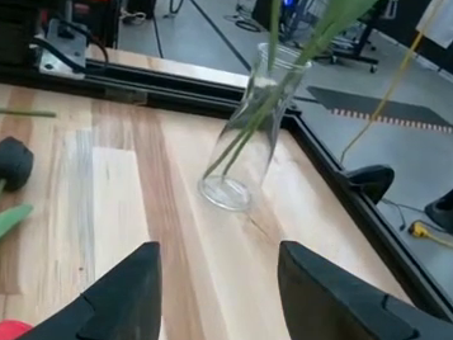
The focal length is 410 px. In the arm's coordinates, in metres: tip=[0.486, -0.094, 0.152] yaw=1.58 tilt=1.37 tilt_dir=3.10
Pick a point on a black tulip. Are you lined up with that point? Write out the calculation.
Black tulip: at (8, 161)
Going straight down, the gripper lands: below the picture
Gap right in the picture: about -0.119 m
Gap up in the picture: about 0.194 m
Picture right, in the arm's axes = (cos(yaw), sin(yaw)) = (cos(1.58), sin(1.58)) = (-0.009, 1.000)
Picture up, in the arm's axes = (-sin(yaw), cos(yaw)) = (-1.000, -0.009)
Move = gap right * picture right + gap up * picture up = -0.119 * (-0.009, 1.000) + 0.194 * (-1.000, -0.009) = (-0.193, -0.121) m
Goal = tip + move = (0.486, -0.094) + (-0.193, -0.121) = (0.293, -0.215) m
Distance to move = sqrt((-0.193)^2 + (-0.121)^2) = 0.228 m
Lined up (within 0.02 m)? 0.228 >= 0.02, so no
